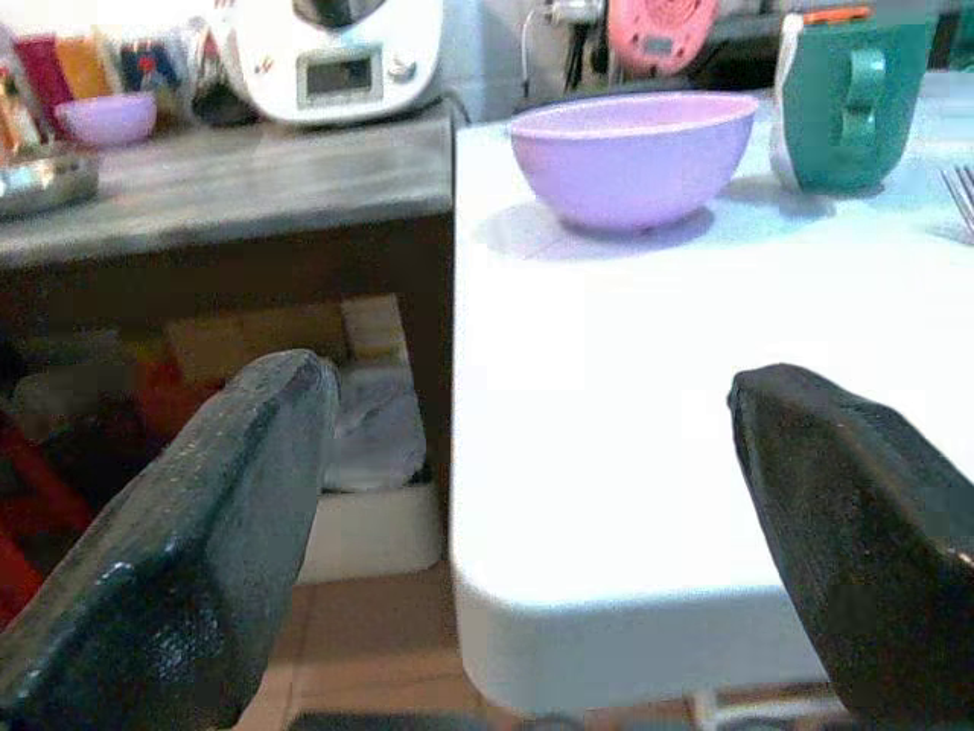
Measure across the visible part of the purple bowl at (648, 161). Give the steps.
True span ≈ 12.1 cm
Endpoints: (521, 168), (742, 156)
Span in pixels = √((742 - 521)² + (168 - 156)²) = 221 px
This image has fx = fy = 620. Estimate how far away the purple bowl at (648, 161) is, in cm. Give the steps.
Depth = focal length × true span / span in pixels = 620 × 12.1 / 221 = 33.9 cm
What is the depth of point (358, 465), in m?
0.969
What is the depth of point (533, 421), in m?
0.216
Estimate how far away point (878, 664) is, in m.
0.066
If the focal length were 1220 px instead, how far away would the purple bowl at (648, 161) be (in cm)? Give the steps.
Depth = focal length × true span / span in pixels = 1220 × 12.1 / 221 = 66.8 cm
